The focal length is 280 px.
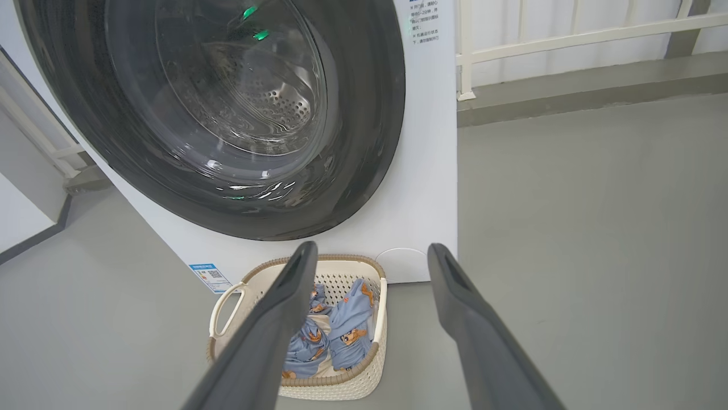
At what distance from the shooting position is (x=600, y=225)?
592 mm

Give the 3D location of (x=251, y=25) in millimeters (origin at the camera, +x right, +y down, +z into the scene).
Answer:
(-138, -225, 346)

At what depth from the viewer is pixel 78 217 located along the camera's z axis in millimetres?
1243

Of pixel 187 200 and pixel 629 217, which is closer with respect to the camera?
pixel 187 200

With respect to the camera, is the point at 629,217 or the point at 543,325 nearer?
the point at 543,325

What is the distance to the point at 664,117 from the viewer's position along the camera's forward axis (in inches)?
33.65

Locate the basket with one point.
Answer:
(227, 295)

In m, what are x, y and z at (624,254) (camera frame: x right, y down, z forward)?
(0.506, 0.094, 0.524)

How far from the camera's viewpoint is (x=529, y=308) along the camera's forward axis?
0.489m

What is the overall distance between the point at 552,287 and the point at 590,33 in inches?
39.18

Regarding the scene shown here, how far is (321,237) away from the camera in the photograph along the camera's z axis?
50.9cm

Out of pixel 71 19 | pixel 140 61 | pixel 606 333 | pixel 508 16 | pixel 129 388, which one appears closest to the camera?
pixel 71 19

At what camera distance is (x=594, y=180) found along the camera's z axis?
703mm

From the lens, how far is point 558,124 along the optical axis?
3.148 ft

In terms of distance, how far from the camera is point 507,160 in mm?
858

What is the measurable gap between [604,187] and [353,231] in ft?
2.123

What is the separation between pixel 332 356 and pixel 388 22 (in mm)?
465

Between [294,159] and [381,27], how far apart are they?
0.758 ft
